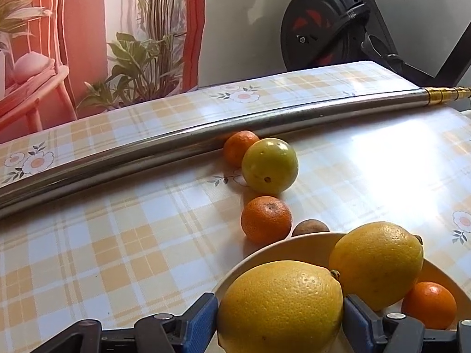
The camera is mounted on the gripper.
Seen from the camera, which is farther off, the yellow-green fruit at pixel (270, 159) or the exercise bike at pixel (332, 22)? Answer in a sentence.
Of the yellow-green fruit at pixel (270, 159) and the exercise bike at pixel (332, 22), the camera is farther from the exercise bike.
